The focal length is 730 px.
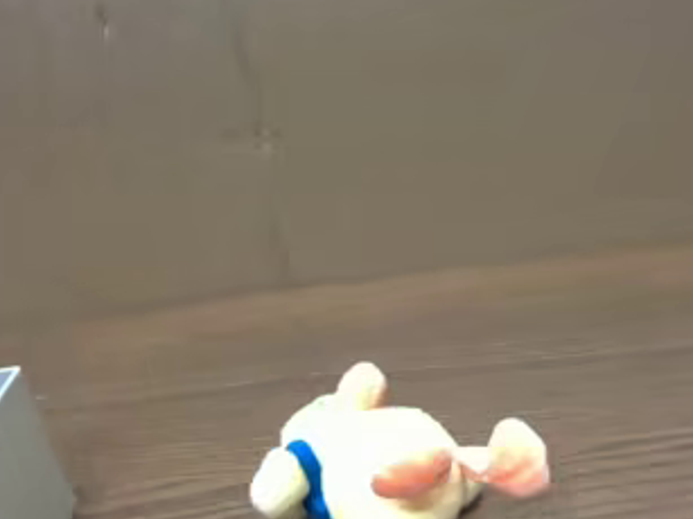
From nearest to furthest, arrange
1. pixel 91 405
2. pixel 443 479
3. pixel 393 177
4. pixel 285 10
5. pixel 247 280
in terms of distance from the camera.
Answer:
pixel 443 479, pixel 91 405, pixel 285 10, pixel 393 177, pixel 247 280

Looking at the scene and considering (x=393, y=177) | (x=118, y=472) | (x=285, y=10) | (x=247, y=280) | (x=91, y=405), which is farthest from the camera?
(x=247, y=280)

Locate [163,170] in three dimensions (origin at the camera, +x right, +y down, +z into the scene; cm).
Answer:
(-14.8, -7.2, 60.2)

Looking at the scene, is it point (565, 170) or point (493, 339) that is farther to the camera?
point (565, 170)

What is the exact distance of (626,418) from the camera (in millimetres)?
410

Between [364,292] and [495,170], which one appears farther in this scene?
[364,292]

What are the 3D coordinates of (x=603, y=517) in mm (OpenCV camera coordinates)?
(124, 124, 341)

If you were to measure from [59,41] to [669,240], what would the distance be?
1.662 feet

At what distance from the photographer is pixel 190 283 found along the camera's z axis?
0.638m

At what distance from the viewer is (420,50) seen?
55.6 cm

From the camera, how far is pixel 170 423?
47.5 centimetres

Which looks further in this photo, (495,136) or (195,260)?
(195,260)

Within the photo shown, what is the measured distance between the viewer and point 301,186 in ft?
1.968

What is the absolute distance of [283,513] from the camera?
1.139ft

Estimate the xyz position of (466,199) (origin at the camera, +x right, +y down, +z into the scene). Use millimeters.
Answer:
(97, -48, 595)

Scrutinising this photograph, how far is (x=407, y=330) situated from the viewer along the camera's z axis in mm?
548

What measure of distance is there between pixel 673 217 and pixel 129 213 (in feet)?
1.465

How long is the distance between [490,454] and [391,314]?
259 mm

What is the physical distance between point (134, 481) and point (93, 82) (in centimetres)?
31.8

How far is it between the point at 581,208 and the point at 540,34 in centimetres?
14.0

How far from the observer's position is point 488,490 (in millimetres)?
371

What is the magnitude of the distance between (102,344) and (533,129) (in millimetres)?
386

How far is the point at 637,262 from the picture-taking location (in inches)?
23.46
